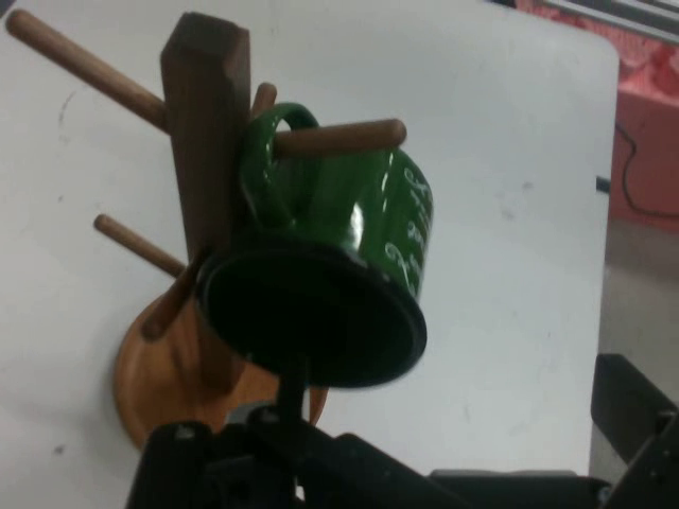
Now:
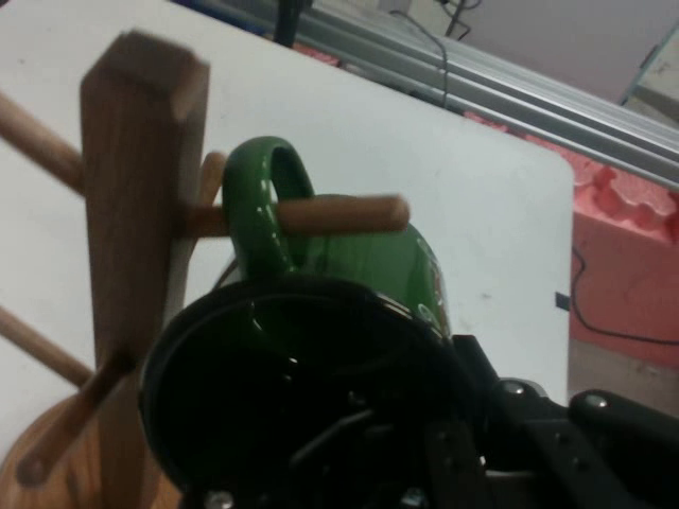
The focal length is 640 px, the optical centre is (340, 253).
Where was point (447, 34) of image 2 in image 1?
out of view
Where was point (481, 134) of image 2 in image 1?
[525, 23]
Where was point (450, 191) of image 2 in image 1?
[493, 85]
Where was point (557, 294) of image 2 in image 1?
[598, 178]
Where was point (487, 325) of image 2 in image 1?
[527, 213]
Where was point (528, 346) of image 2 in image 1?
[568, 229]
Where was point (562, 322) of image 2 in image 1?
[602, 205]
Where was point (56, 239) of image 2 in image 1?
[137, 156]
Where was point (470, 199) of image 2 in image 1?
[513, 92]
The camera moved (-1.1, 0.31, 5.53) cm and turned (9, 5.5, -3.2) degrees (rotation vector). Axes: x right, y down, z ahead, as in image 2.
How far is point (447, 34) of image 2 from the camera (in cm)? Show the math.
Same point in image 1: out of view, so can't triangulate
Depth ≈ 108.6 cm
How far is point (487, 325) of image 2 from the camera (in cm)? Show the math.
Same point in image 1: (527, 213)
Lens distortion: small
Without the rotation = (527, 213) rotated by (-9, -5.5, 3.2) degrees = (462, 322)
Disparity in x = 462 − 487 = -25 px
Pixels from centre = 462 − 340 = 122 px
Depth = (focal length × move right − pixels from centre × move ahead) / disparity = (640 × (-1.1) − 122 × 5.53) / (-25) = (-704 − 674.66) / (-25) = -1378.66 / (-25) = 55.1 cm
